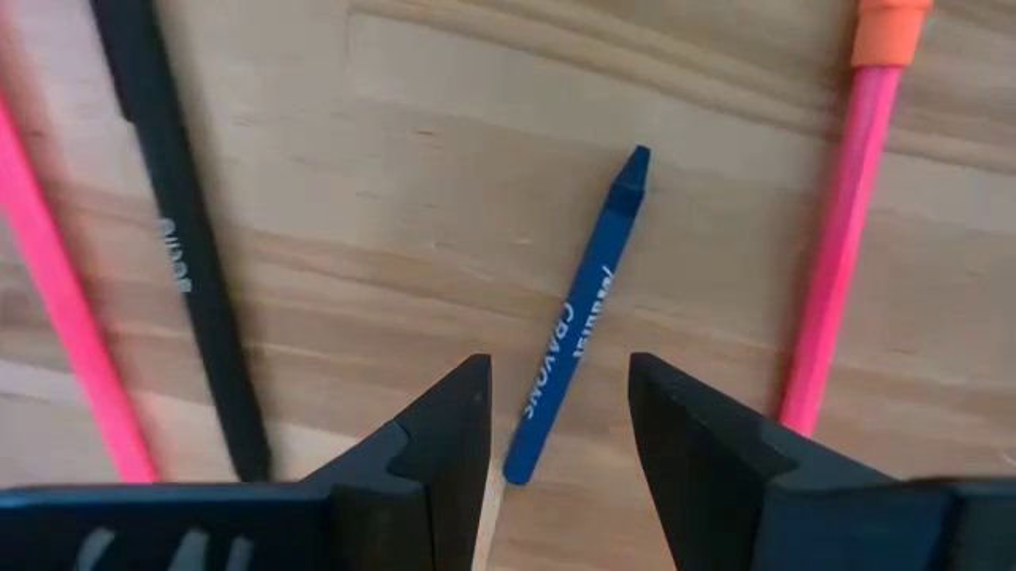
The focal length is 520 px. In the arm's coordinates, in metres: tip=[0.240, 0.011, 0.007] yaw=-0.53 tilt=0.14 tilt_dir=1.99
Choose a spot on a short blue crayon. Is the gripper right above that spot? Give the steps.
Short blue crayon: pixel (580, 327)
Spot straight below the gripper: (569, 346)
Offset right in the picture ≈ 0.002 m
Offset up in the picture ≈ 0.005 m
Picture right, in the arm's axes = (cos(yaw), sin(yaw)) = (cos(-0.53), sin(-0.53)) = (0.863, -0.506)
Picture up, in the arm's axes = (-sin(yaw), cos(yaw)) = (0.506, 0.863)
Move = offset right × picture right + offset up × picture up = 0.002 × (0.863, -0.506) + 0.005 × (0.506, 0.863) = (0.004, 0.003) m
New position = tip + move = (0.240, 0.011) + (0.004, 0.003) = (0.244, 0.014) m
Distance to move = √(0.004² + 0.003²) = 0.005 m
Lined up (within 0.02 m)? 0.005 < 0.02, so yes
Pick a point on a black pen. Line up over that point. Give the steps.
Black pen: pixel (172, 238)
Spot straight below the gripper: (569, 346)
Offset right in the picture ≈ -0.094 m
Offset up in the picture ≈ 0.026 m
Picture right, in the arm's axes = (cos(yaw), sin(yaw)) = (cos(-0.53), sin(-0.53)) = (0.863, -0.506)
Picture up, in the arm's axes = (-sin(yaw), cos(yaw)) = (0.506, 0.863)
Move = offset right × picture right + offset up × picture up = -0.094 × (0.863, -0.506) + 0.026 × (0.506, 0.863) = (-0.068, 0.070) m
New position = tip + move = (0.240, 0.011) + (-0.068, 0.070) = (0.172, 0.081) m
Distance to move = √((-0.068)² + 0.070²) = 0.098 m
Lined up before moving (within 0.02 m)? 0.098 ≥ 0.02, so no
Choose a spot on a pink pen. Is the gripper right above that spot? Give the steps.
Pink pen: pixel (837, 224)
Spot straight below the gripper: (569, 346)
Offset right in the picture ≈ 0.058 m
Offset up in the picture ≈ 0.029 m
Picture right, in the arm's axes = (cos(yaw), sin(yaw)) = (cos(-0.53), sin(-0.53)) = (0.863, -0.506)
Picture up, in the arm's axes = (-sin(yaw), cos(yaw)) = (0.506, 0.863)
Move = offset right × picture right + offset up × picture up = 0.058 × (0.863, -0.506) + 0.029 × (0.506, 0.863) = (0.065, -0.004) m
New position = tip + move = (0.240, 0.011) + (0.065, -0.004) = (0.305, 0.007) m
Distance to move = √(0.065² + (-0.004)²) = 0.065 m
Lined up (within 0.02 m)? 0.065 ≥ 0.02, so no
